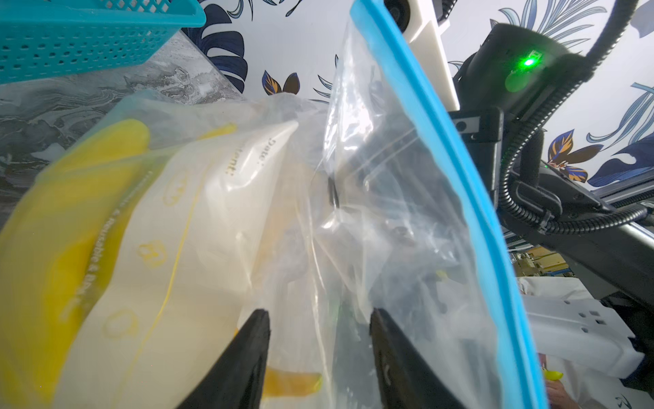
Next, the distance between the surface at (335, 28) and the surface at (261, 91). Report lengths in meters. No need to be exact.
0.20 m.

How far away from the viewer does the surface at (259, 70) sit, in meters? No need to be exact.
0.50 m.

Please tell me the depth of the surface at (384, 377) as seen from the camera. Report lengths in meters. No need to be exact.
0.08 m.

